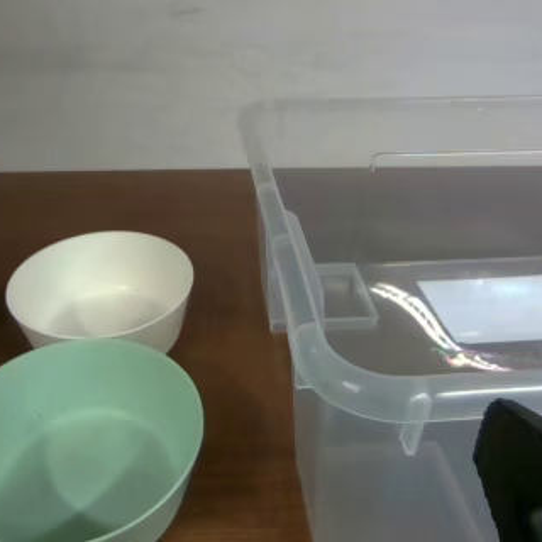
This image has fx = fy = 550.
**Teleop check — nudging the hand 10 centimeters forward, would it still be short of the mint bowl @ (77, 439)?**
Yes

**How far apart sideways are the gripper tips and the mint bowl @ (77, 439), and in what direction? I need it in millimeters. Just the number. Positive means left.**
79

